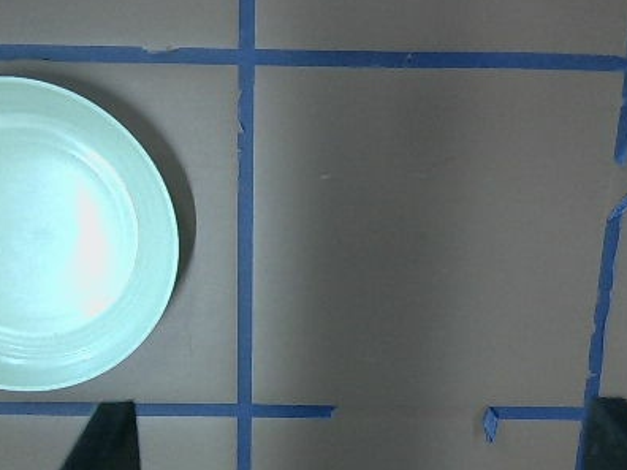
> Can you tell how far point (388, 73) is from the camera? I need it in cm. A rough figure will do.
Approx. 45 centimetres.
> Can you measure point (181, 448) to point (100, 261)? I need it in cm. A rough figure will do.
Approx. 14 centimetres.
> Depth of point (181, 448) from the viewer? I need it in cm. A rough figure will do.
Approx. 51 centimetres.
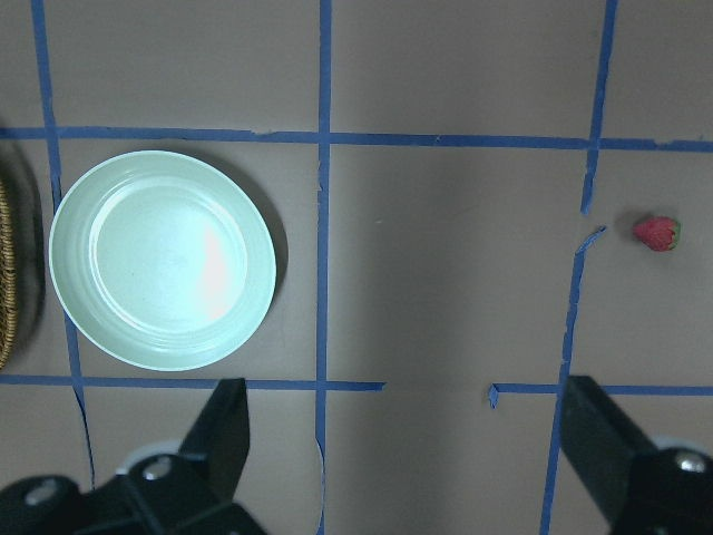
> Can you tell how far point (387, 69) is from the camera? I need it in cm. A rough figure will do.
Approx. 44 centimetres.
> Can you measure point (421, 255) to point (583, 422)? I need it in cm. A rough figure will do.
Approx. 35 centimetres.
> Depth of point (414, 275) from the viewer? I need it in cm. A rough figure will do.
Approx. 48 centimetres.
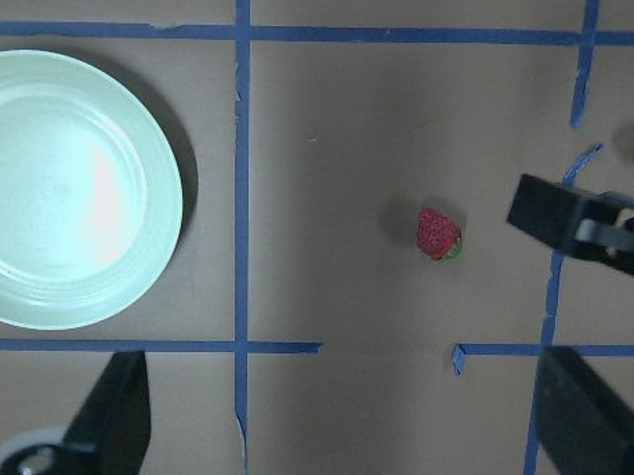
> Can you tell how far point (21, 80) is from the camera? I need it in cm. A rough figure will do.
Approx. 42 centimetres.
> Can you measure point (21, 80) to point (406, 408)? I need it in cm. A rough figure will do.
Approx. 37 centimetres.
> Depth of point (390, 7) from the viewer? I need it in cm. A rough figure will do.
Approx. 43 centimetres.
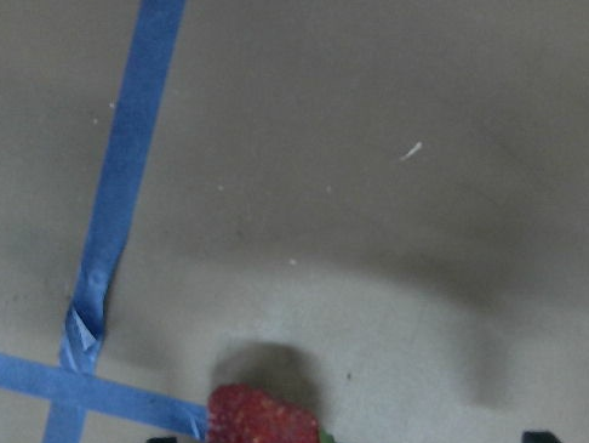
> Can you tell how far point (474, 260) is from the camera? I need it in cm. A rough figure will do.
Approx. 15 centimetres.
> Can you measure point (347, 95) to point (9, 249)? I need it in cm. A rough figure will do.
Approx. 9 centimetres.
> Depth of point (198, 210) from the viewer? I need it in cm. A rough figure will do.
Approx. 14 centimetres.
